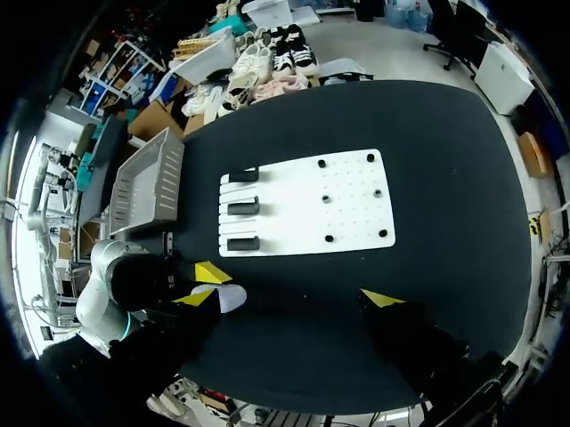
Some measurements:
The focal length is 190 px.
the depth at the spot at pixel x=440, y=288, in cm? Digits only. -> 21.3
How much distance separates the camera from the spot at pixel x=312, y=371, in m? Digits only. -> 0.257
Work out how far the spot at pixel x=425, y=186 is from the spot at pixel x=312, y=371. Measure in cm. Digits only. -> 37.2
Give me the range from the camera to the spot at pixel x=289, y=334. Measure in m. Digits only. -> 0.280
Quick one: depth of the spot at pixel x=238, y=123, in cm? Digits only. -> 37.7
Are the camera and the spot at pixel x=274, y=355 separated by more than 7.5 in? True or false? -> True
